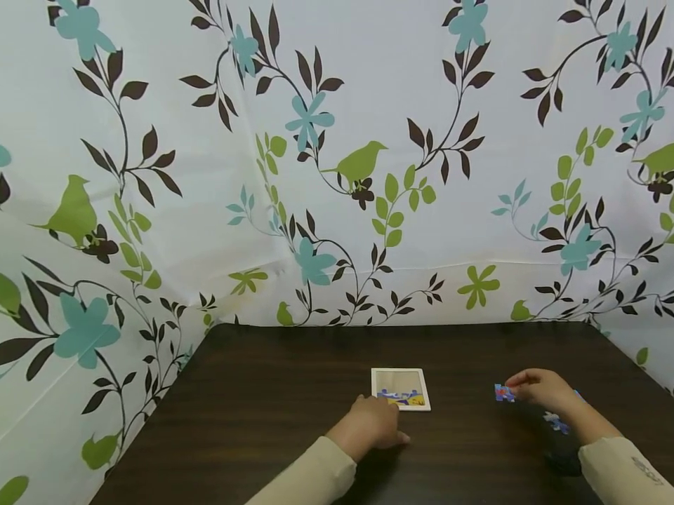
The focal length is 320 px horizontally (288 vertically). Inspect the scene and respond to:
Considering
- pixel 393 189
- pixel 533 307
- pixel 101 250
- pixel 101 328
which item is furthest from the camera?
pixel 533 307

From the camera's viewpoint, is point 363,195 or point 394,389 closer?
point 363,195

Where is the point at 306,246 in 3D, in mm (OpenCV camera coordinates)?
(-57, -13, 626)

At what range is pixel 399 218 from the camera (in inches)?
23.93

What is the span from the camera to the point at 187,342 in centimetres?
75.2

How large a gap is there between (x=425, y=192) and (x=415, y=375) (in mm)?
425

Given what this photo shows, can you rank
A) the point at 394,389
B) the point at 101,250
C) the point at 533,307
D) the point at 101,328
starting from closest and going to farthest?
1. the point at 101,250
2. the point at 101,328
3. the point at 394,389
4. the point at 533,307

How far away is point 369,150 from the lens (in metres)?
0.544

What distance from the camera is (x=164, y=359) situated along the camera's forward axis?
0.649m

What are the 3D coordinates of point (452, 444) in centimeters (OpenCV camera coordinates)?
(19.5, 35.7, 52.9)

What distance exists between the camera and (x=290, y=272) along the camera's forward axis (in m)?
0.749

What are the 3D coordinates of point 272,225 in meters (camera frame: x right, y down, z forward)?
(-0.135, -0.064, 0.687)

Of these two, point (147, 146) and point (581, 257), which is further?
point (581, 257)

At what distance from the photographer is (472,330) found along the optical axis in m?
0.848

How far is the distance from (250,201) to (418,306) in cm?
45.1

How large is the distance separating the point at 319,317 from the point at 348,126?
0.470 metres

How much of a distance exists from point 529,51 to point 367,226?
39.3cm

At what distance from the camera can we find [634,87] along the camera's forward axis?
1.655 ft

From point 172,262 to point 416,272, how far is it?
473mm

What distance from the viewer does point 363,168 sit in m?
0.561

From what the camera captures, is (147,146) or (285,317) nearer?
(147,146)

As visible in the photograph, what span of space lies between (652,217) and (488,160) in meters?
0.363

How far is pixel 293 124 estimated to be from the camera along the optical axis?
51.8 centimetres
